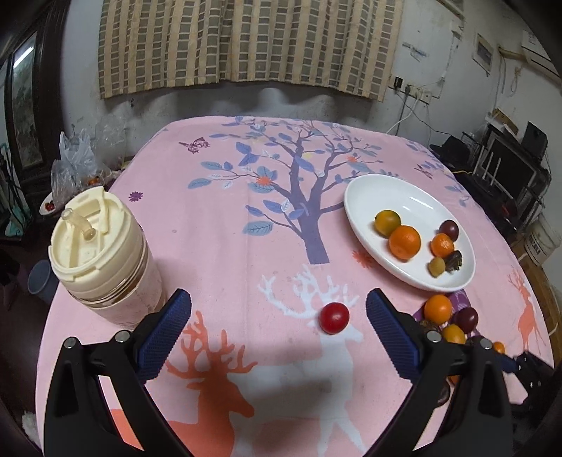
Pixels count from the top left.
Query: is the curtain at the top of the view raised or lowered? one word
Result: raised
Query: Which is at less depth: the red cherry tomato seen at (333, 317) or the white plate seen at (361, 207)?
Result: Should be the red cherry tomato.
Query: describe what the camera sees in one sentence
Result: Black gripper fingers reach over a pink table cover printed with deer and a tree, with a red fruit-like item between them, a white dish of assorted fruit at the right and a cream ridged container at the left.
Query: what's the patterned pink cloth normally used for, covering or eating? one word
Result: covering
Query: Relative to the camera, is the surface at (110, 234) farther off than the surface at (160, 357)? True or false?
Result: True.
